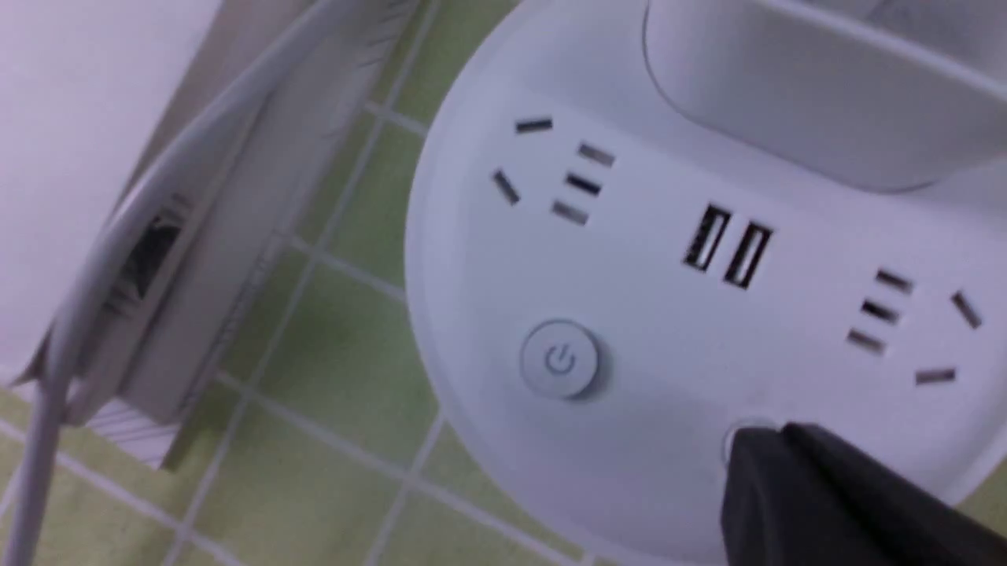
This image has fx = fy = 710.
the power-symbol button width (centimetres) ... 1.7
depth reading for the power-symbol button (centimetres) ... 15.3
